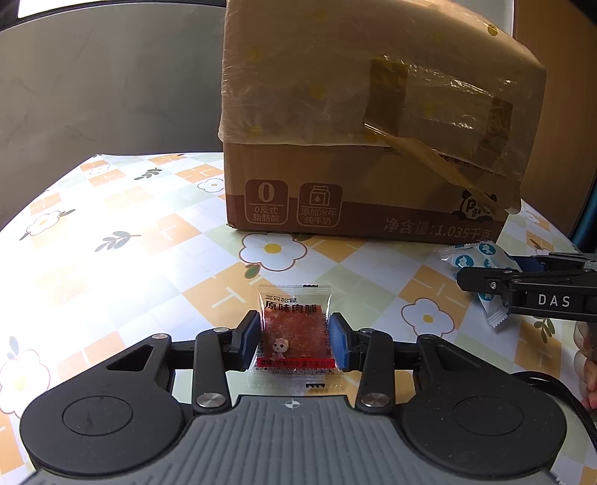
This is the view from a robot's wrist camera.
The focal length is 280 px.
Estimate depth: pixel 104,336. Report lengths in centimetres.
13.6cm
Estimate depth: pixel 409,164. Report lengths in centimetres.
19.8cm
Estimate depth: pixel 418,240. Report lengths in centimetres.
24.5cm
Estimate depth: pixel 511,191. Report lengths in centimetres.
21.5cm
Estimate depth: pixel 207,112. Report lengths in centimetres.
117.3cm
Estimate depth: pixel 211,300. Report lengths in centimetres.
17.4cm
